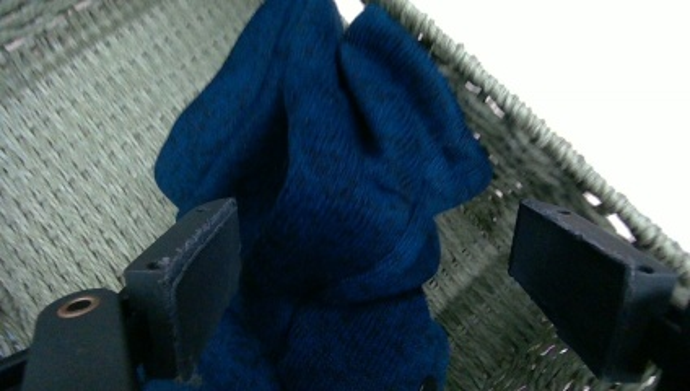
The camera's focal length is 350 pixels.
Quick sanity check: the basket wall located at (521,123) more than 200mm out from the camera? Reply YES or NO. NO
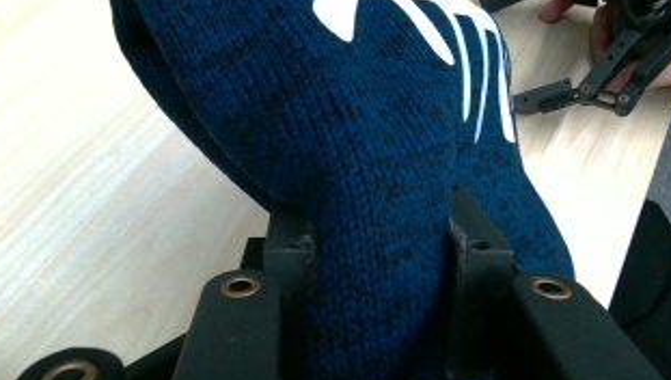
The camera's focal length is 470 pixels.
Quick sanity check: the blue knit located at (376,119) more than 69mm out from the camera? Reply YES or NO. YES
